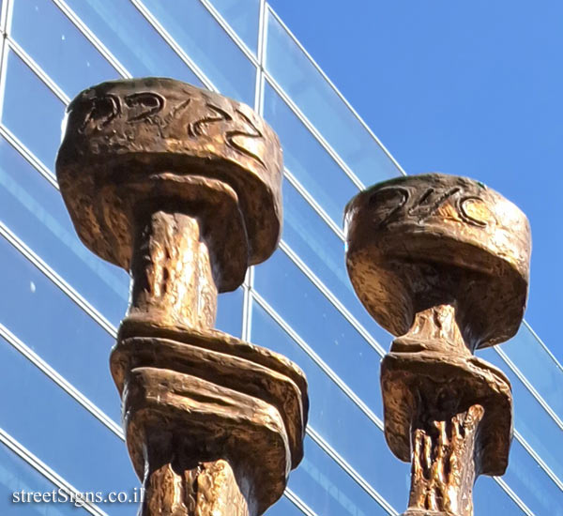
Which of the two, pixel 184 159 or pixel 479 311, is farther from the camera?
pixel 479 311

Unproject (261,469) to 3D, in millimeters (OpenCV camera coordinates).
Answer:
(-40, 419, 4125)

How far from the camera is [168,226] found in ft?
14.3

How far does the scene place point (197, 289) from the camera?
14.0ft

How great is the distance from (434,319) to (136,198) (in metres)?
1.08

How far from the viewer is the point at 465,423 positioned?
504 centimetres

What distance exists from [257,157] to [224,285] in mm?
316

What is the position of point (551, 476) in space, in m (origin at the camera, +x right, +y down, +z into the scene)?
(2.89, 2.33, 22.28)

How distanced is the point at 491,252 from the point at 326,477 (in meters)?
12.4

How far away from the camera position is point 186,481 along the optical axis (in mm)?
3961

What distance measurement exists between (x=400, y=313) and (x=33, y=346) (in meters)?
8.66

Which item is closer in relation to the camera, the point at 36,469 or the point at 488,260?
the point at 488,260

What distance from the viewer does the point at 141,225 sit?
4406 mm

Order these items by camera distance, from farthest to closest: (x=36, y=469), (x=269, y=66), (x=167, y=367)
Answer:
(x=269, y=66)
(x=36, y=469)
(x=167, y=367)

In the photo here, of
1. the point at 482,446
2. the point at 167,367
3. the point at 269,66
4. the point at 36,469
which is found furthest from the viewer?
the point at 269,66

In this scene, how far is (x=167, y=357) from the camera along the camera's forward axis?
400 cm

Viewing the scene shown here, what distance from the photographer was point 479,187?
5297mm

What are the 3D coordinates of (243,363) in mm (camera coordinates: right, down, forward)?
(-73, 203, 4012)

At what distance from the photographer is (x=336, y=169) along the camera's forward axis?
19594 mm

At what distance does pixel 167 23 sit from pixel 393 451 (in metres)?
12.1

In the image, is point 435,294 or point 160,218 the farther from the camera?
point 435,294

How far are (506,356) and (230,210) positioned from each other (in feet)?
57.0

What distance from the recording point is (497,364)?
2181 centimetres
